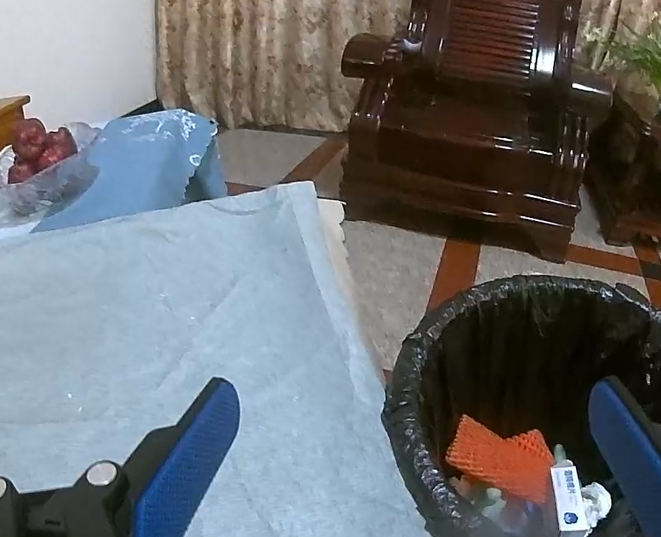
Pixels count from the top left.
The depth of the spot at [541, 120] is 146.8 centimetres.
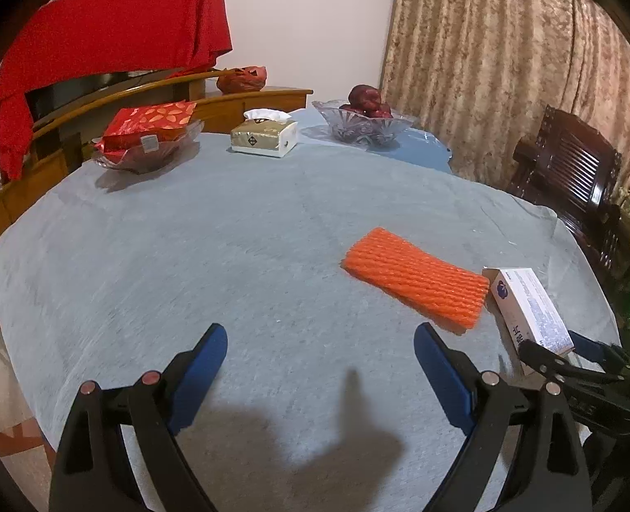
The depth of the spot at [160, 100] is 81.7 centimetres.
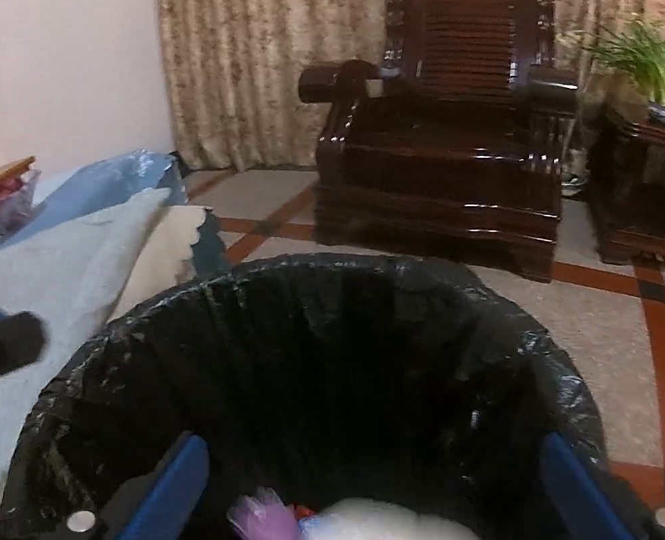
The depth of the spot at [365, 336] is 30.8 centimetres.
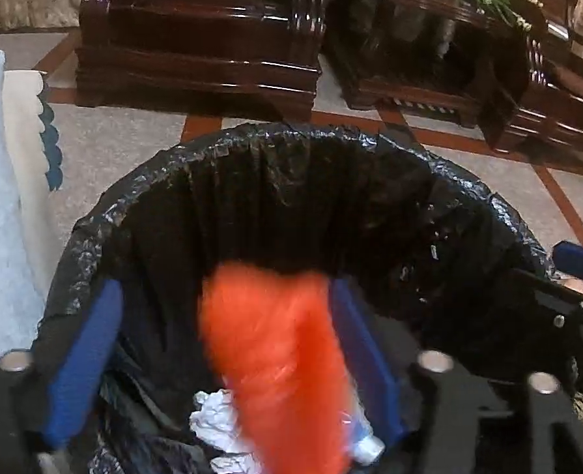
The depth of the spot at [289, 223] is 34.5 centimetres.
